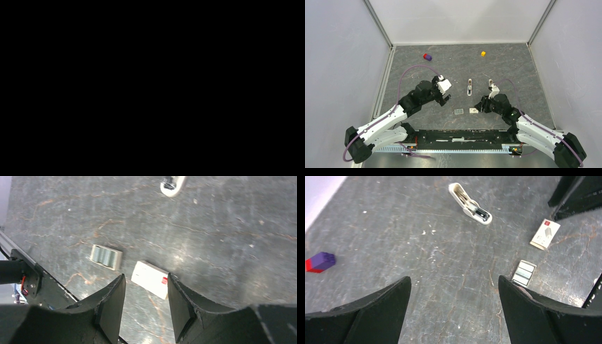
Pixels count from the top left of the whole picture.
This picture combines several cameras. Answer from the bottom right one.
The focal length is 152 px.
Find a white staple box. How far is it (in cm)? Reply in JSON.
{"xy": [544, 234], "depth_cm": 28.9}
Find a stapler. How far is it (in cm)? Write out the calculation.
Position in the image: (469, 204)
Edge pixels: (448, 185), (488, 224)
Span in pixels = √((488 − 448)² + (224 − 185)²) = 56 px
True span ≈ 11.5 cm
Depth = focal length × true span / span in pixels = 152 × 11.5 / 56 = 31.2 cm
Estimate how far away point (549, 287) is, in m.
0.282
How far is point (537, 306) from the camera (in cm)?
7.8
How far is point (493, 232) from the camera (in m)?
0.329
